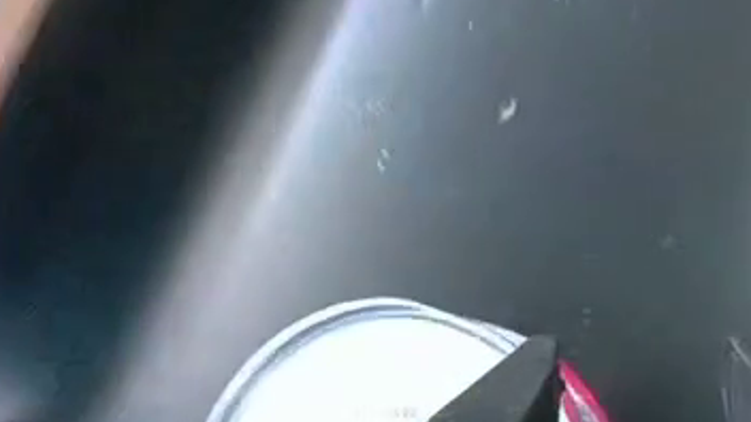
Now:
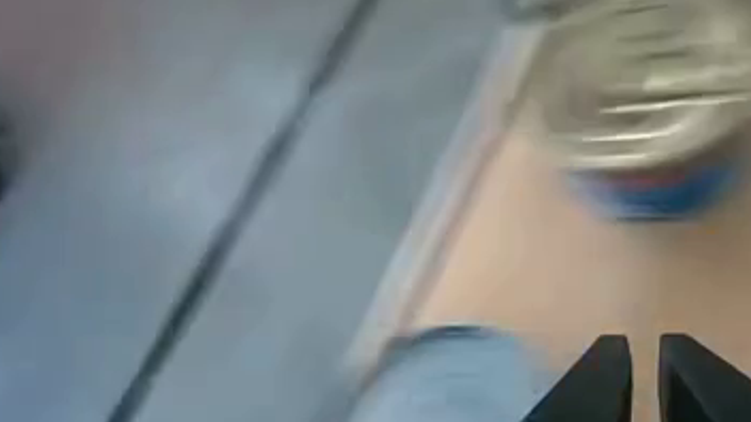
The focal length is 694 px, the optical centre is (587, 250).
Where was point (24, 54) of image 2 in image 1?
out of view
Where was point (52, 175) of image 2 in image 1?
out of view
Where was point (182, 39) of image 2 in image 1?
out of view
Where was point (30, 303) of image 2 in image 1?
out of view
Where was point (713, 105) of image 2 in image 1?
out of view
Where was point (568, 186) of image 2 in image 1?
out of view
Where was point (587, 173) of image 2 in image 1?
out of view
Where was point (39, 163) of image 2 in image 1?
out of view
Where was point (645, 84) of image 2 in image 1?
out of view
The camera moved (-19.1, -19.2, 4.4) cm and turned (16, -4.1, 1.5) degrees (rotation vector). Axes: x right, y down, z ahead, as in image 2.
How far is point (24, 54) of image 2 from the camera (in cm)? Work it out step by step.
Same point in image 1: out of view, so can't triangulate
Depth by eye ≈ 236.8 cm
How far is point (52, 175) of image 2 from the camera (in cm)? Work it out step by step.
Same point in image 1: out of view, so can't triangulate
Depth by eye ≈ 198.7 cm
